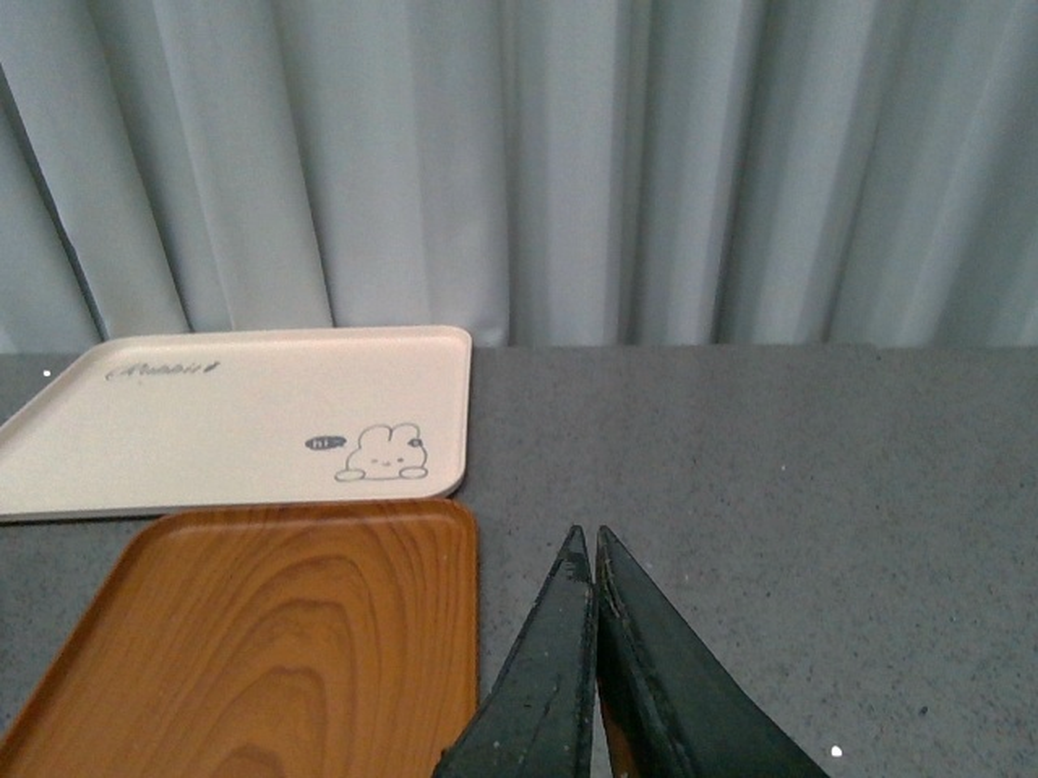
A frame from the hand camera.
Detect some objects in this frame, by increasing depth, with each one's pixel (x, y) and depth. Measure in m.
- brown wooden tray: [339, 639], 0.355 m
- cream rectangular tray: [161, 423], 0.545 m
- gray curtain: [506, 170], 0.580 m

